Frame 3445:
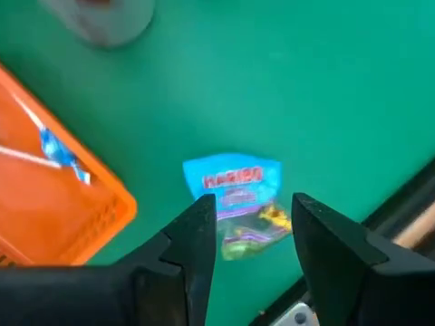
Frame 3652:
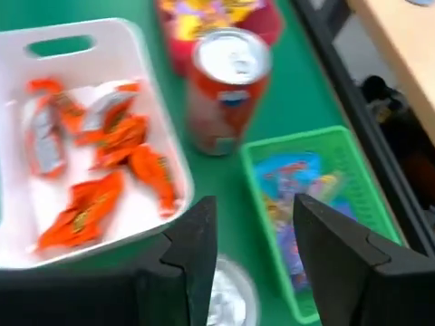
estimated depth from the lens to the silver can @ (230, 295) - 15.7 cm
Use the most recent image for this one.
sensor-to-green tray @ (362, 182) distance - 27.5 cm
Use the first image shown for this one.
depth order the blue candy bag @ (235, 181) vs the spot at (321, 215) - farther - the blue candy bag @ (235, 181)
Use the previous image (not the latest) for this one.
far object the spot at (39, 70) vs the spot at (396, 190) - the spot at (396, 190)
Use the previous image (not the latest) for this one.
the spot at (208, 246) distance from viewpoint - 8.5 cm
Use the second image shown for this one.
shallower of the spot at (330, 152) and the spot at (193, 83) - the spot at (193, 83)
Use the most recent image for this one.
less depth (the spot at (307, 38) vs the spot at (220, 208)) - the spot at (220, 208)
